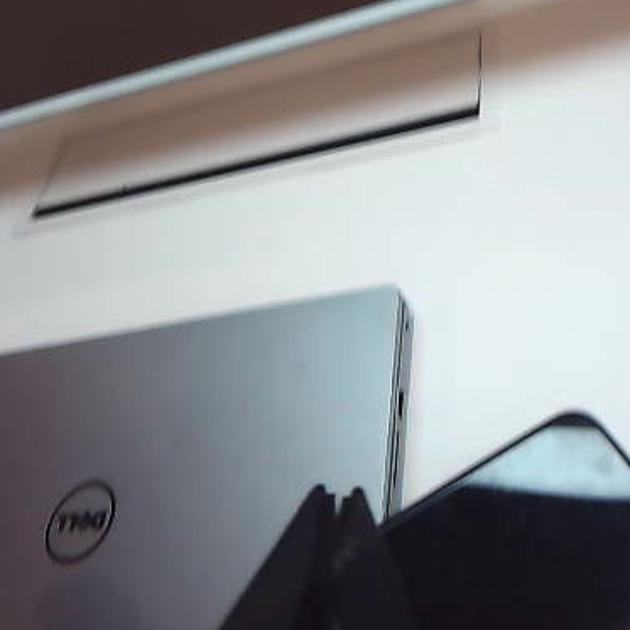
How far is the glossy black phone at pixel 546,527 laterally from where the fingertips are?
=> 5.8 centimetres to the right
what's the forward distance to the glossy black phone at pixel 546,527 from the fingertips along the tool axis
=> 13.2 centimetres
